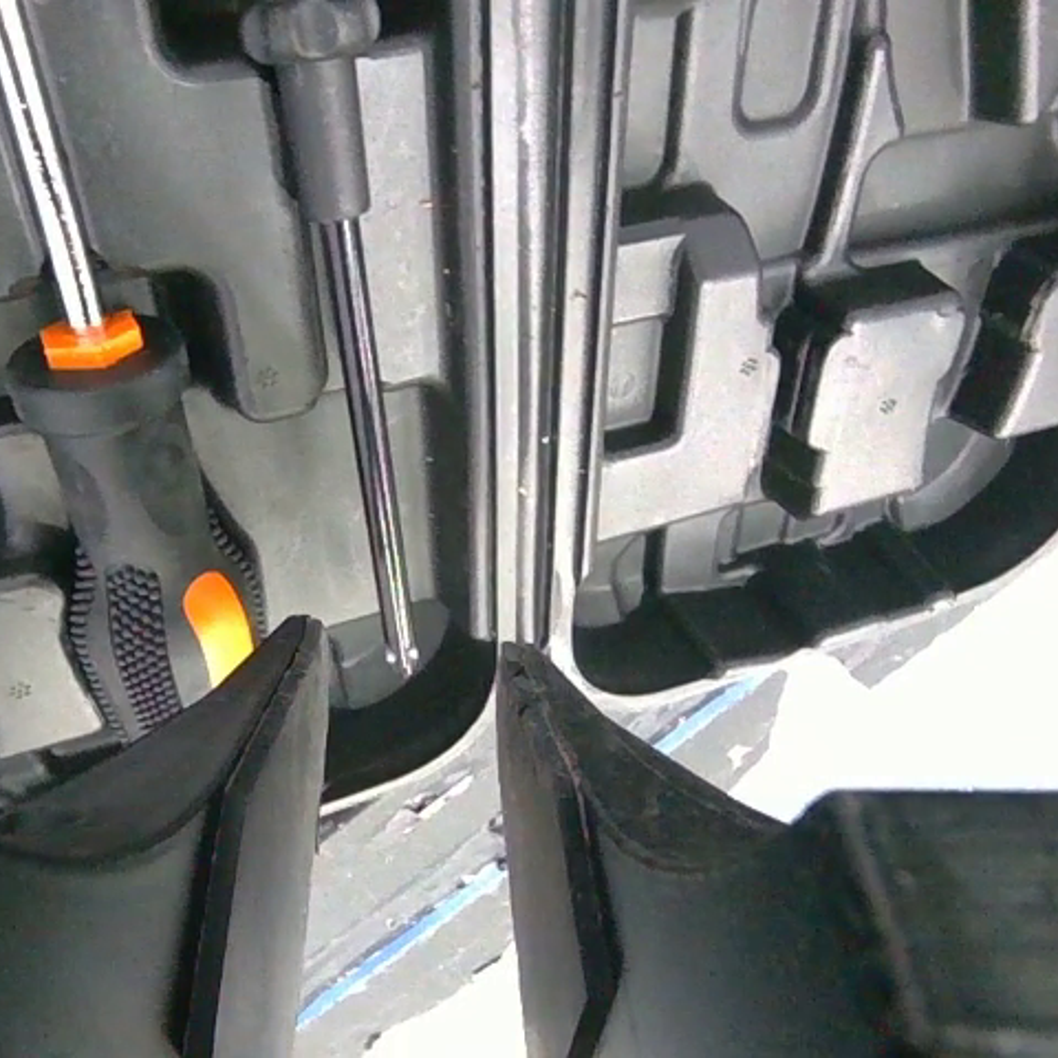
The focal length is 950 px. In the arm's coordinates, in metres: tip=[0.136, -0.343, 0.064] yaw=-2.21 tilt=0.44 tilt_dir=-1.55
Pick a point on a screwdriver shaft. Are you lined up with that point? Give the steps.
Screwdriver shaft: pixel (16, 78)
Spot straight below the gripper: (339, 520)
Offset right in the picture ≈ -0.040 m
Offset up in the picture ≈ 0.080 m
Picture right, in the arm's axes = (cos(yaw), sin(yaw)) = (cos(-2.21), sin(-2.21)) = (-0.597, -0.803)
Picture up, in the arm's axes = (-sin(yaw), cos(yaw)) = (0.803, -0.597)
Move = offset right · picture right + offset up · picture up = -0.040 · (-0.597, -0.803) + 0.080 · (0.803, -0.597) = (0.088, -0.016) m
Target = tip + move = (0.136, -0.343) + (0.088, -0.016) = (0.224, -0.359) m
Length of the move = √(0.088² + (-0.016)²) = 0.089 m
Lined up (within 0.02 m)? 0.089 ≥ 0.02, so no
